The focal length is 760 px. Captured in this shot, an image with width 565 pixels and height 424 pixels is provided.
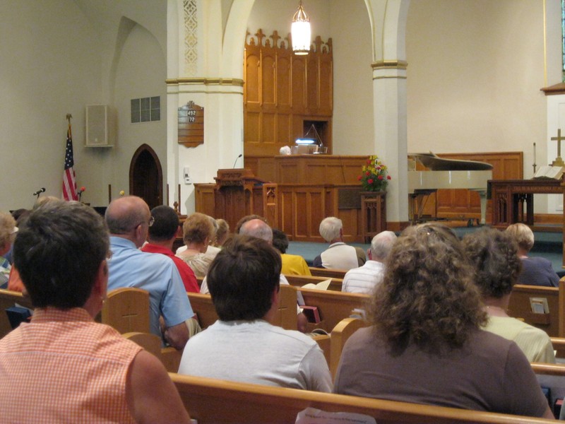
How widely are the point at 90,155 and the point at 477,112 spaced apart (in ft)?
25.6

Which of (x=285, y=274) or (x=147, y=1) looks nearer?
(x=285, y=274)

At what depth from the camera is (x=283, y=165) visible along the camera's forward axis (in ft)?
38.5

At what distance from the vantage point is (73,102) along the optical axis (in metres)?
15.0

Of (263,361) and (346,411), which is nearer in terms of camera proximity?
(346,411)

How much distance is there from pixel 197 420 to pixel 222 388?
175 millimetres

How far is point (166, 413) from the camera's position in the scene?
144cm

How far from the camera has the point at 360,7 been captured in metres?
15.5

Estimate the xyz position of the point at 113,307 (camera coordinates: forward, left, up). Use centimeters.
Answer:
(273, 61, -34)

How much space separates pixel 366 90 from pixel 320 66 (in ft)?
3.57

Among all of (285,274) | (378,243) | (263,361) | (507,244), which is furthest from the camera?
(285,274)

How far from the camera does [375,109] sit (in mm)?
11711

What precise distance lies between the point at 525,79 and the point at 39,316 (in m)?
13.7

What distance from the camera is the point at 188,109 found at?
12297 mm

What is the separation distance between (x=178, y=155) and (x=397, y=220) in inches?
146

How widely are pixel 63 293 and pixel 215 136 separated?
11157 mm

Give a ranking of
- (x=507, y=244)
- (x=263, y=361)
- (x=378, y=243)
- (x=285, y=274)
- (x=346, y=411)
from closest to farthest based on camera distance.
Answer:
(x=346, y=411), (x=263, y=361), (x=507, y=244), (x=378, y=243), (x=285, y=274)

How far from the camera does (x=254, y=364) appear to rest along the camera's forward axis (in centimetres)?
205

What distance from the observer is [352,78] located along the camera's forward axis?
15.7 meters

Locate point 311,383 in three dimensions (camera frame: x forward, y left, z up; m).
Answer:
(2.08, -0.08, -0.47)

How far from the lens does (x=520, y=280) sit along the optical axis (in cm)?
483

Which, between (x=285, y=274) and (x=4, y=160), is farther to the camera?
(x=4, y=160)

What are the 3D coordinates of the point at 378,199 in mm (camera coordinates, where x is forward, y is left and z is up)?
(11258, -1423, 184)
